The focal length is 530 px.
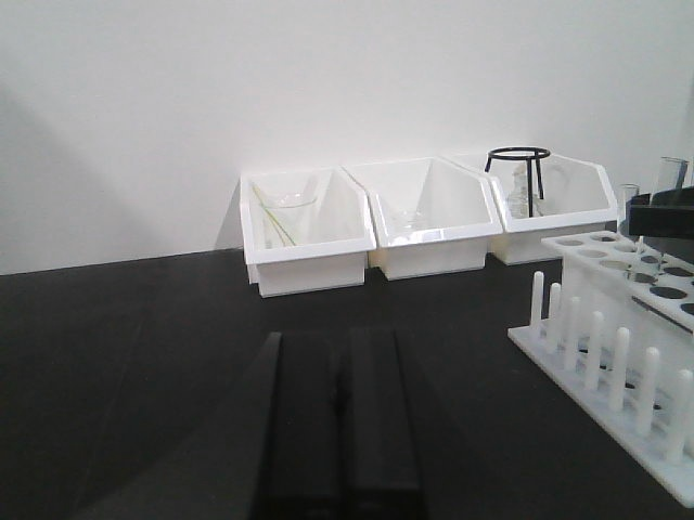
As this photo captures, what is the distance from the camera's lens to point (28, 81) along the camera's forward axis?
73.1 cm

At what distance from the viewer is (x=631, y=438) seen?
1.225 feet

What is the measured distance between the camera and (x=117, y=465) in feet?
1.30

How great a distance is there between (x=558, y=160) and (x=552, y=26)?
0.22 meters

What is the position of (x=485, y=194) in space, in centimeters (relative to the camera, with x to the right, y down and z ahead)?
(19.0, -5.4, 67.8)

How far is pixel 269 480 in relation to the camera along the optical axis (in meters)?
0.07

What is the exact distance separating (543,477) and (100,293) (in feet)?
1.89

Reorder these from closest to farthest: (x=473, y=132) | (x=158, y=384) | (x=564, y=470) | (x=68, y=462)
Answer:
(x=564, y=470)
(x=68, y=462)
(x=158, y=384)
(x=473, y=132)

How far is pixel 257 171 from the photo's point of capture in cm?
82.2

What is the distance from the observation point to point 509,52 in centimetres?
83.2

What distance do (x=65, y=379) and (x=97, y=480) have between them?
160mm

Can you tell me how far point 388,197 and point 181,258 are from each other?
1.107 feet

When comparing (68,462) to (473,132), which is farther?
(473,132)

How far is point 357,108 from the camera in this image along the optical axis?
818mm

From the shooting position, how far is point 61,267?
814mm

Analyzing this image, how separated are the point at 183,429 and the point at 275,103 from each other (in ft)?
1.67

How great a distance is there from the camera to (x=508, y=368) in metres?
0.48

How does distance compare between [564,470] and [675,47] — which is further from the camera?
[675,47]

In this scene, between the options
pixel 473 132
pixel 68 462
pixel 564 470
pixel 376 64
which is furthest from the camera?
pixel 473 132

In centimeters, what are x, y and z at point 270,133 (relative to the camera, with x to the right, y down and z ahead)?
(-9.7, -15.6, 80.8)

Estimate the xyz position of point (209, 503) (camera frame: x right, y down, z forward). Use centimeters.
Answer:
(-1.4, 3.1, 6.2)

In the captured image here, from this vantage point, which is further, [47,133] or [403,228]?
[403,228]

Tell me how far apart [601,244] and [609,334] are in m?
0.09
